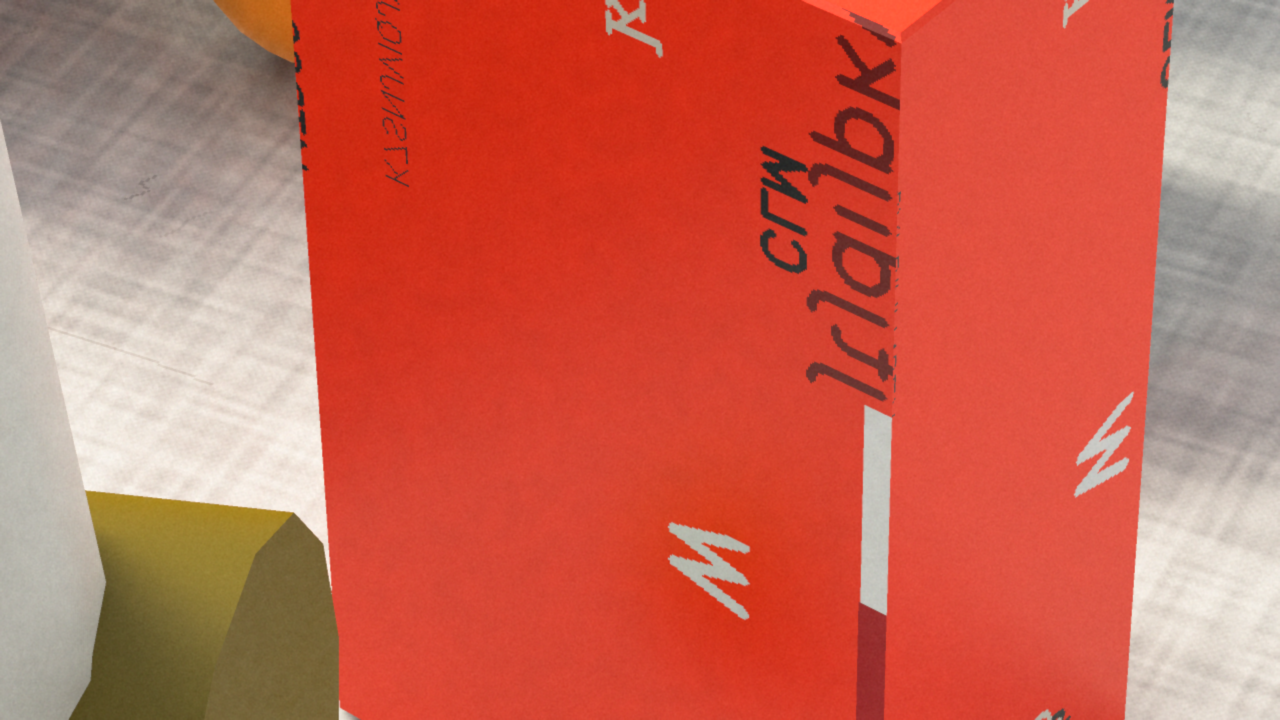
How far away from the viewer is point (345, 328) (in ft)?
2.291

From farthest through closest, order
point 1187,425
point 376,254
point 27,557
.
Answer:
1. point 1187,425
2. point 376,254
3. point 27,557

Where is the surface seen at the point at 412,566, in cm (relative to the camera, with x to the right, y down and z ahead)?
(-3.3, 3.0, 71.8)

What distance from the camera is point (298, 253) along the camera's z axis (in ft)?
2.756

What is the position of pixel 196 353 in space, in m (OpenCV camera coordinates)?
(-0.074, -0.001, 0.819)

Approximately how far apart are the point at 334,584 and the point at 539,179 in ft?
0.343

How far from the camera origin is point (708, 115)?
62.5 cm

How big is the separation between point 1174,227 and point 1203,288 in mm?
17

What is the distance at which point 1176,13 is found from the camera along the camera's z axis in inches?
35.12

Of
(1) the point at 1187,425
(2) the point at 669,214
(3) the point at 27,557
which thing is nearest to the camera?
(3) the point at 27,557

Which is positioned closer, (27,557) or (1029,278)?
(27,557)

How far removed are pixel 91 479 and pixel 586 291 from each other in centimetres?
16.1

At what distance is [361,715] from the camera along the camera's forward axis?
2.453 ft

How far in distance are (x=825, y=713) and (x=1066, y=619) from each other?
4.7cm

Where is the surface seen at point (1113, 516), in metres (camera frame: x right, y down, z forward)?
(0.068, 0.022, 0.701)

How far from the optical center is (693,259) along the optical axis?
0.641 metres

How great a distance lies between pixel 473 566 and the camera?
2.325 ft

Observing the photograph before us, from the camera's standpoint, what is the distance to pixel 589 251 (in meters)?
0.654

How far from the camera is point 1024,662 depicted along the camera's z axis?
0.696m

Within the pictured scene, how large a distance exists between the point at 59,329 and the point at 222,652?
0.380m

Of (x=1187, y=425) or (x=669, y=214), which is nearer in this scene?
(x=669, y=214)

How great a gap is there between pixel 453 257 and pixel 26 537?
252 millimetres
